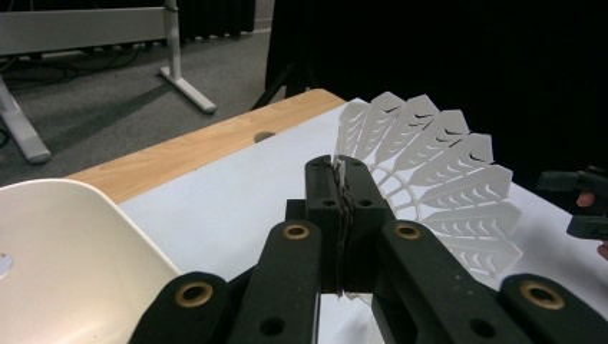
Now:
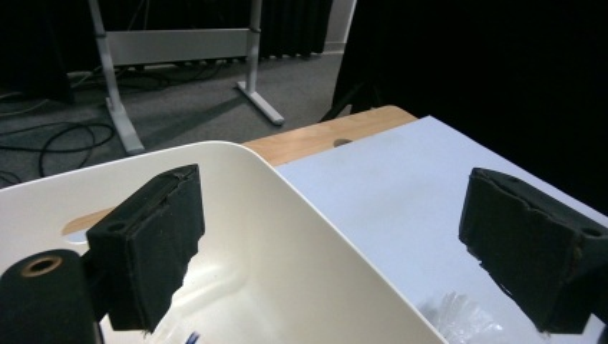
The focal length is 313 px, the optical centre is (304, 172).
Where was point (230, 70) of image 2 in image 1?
[151, 55]
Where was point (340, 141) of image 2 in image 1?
[262, 135]
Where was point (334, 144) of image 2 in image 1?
[255, 139]
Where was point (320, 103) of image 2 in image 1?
[254, 87]
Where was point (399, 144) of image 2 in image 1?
[325, 132]
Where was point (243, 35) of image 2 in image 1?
[158, 14]
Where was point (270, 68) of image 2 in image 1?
[197, 50]
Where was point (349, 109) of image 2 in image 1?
[283, 91]
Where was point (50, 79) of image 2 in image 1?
out of view
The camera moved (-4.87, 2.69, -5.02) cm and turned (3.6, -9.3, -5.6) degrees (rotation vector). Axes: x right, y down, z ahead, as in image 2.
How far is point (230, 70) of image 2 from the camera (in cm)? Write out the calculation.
Match in image 1: (151, 55)
Lens distortion: small
Without the rotation = (151, 55) rotated by (-3.6, 9.3, 5.6) degrees = (222, 72)
Shift in x = 222 - 230 = -8 px, too small to triangulate
Estimated depth ≈ 219.2 cm
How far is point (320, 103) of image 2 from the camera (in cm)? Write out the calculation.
Match in image 1: (254, 87)
Lens distortion: small
Without the rotation = (254, 87) rotated by (-3.6, 9.3, 5.6) degrees = (313, 107)
Shift in x = 313 - 320 = -7 px, too small to triangulate
Estimated depth ≈ 205.0 cm
